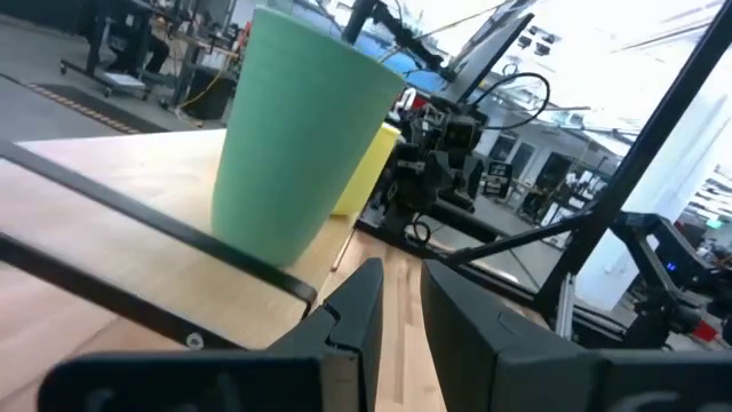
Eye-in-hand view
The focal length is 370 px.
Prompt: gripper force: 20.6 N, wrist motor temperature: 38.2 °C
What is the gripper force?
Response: The gripper force is 20.6 N.

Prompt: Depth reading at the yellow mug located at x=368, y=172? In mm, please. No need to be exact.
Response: 328 mm.

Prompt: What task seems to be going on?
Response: Handling cups on a table

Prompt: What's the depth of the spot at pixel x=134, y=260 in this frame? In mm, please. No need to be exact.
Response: 169 mm.

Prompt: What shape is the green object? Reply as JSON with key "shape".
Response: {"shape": "tapered cylinder"}

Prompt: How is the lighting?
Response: The scene is brightly lit, with the ceiling area at the upper right washed out.

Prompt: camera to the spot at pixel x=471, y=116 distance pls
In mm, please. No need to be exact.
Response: 597 mm.

